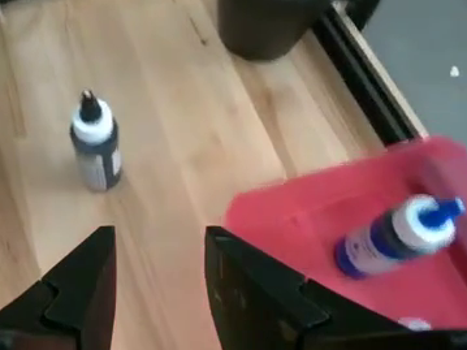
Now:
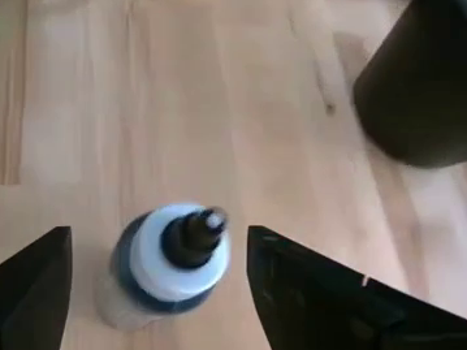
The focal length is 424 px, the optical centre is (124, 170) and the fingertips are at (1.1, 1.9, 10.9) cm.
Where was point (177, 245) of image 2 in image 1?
[87, 114]
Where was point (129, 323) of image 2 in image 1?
[95, 177]
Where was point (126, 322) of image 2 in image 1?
[94, 177]
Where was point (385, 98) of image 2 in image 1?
[229, 27]
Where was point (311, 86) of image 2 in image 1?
[190, 32]
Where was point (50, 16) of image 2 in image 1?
[18, 39]
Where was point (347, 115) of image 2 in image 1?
[217, 43]
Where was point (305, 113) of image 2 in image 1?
[188, 50]
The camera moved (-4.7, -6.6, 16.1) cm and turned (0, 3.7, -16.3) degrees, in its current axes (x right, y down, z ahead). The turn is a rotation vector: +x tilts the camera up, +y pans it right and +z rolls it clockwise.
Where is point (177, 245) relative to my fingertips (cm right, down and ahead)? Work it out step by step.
Match in image 1: (87, 114)
Lens distortion: small
Without the rotation = (87, 114) rotated by (0, -3.7, 16.3) degrees = (77, 102)
Shift in y = 102 - 245 = -143 px
Pixels from centre = 102 - 170 = -68 px
Depth = (focal length * move down - pixels from centre * move ahead) / shift = (424 * (-6.6) - (-68) * 16.1) / (-143) = (-2798.4 - (-1094.8)) / (-143) = -1703.6 / (-143) = 11.9 cm
Right of the camera = (x - centre x) * depth / focal length = (177 - 124) * 11.9 / 424 = 1.5 cm
Down from the camera = (y - centre y) * depth / focal length = (245 - 170) * 11.9 / 424 = 2.1 cm
From the fingertips = (right, down, depth) - fingertips = (1.5, 2.1, 11.9) - (1.1, 1.9, 10.9) = (0.4, 0.2, 1.0) cm
Between the fingers? maybe
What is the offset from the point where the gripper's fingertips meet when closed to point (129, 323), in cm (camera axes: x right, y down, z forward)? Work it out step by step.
Match in image 1: (95, 177)
Lens distortion: small
Without the rotation = (95, 177) rotated by (0, -3.7, 16.3) degrees = (67, 165)
Shift in y = 165 - 323 = -158 px
Pixels from centre = 165 - 170 = -5 px
Depth = (focal length * move down - pixels from centre * move ahead) / shift = (424 * (-6.6) - (-5) * 16.1) / (-158) = (-2798.4 - (-80.5)) / (-158) = -2717.9 / (-158) = 17.2 cm
Right of the camera = (x - centre x) * depth / focal length = (129 - 124) * 17.2 / 424 = 0.2 cm
Down from the camera = (y - centre y) * depth / focal length = (323 - 170) * 17.2 / 424 = 6.2 cm
From the fingertips = (right, down, depth) - fingertips = (0.2, 6.2, 17.2) - (1.1, 1.9, 10.9) = (-0.9, 4.3, 6.3) cm
Between the fingers? no
